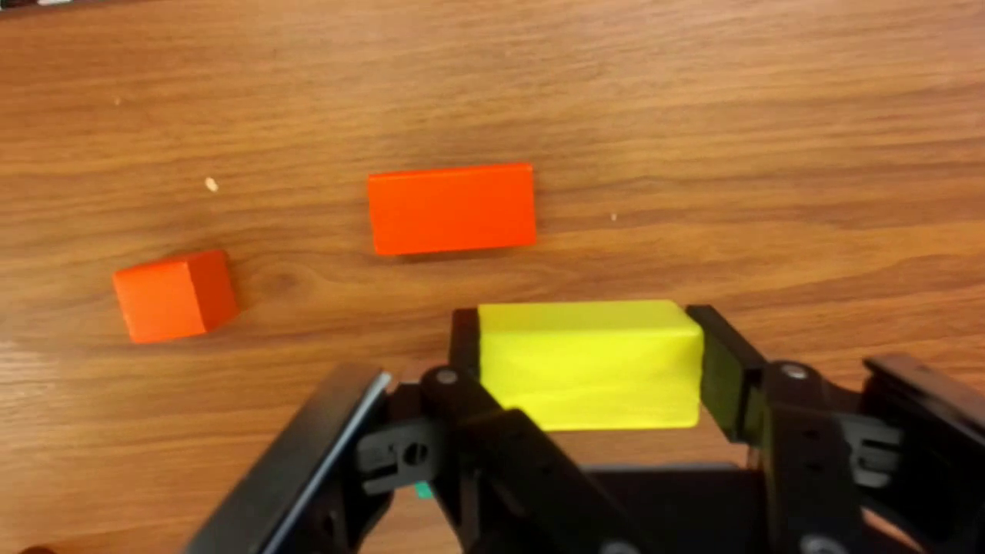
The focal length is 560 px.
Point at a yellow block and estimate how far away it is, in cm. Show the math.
Pixel: (592, 365)
Endpoints: (590, 301), (593, 430)
Size in the image = √((593 − 590)² + (430 − 301)²) = 129 px
Real size ≈ 3.6 cm
Depth = focal length × real size ÷ size in the image = 560 × 3.6 ÷ 129 = 15.6 cm
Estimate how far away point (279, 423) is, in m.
0.26
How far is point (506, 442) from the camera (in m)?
0.09
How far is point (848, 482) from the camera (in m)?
0.08
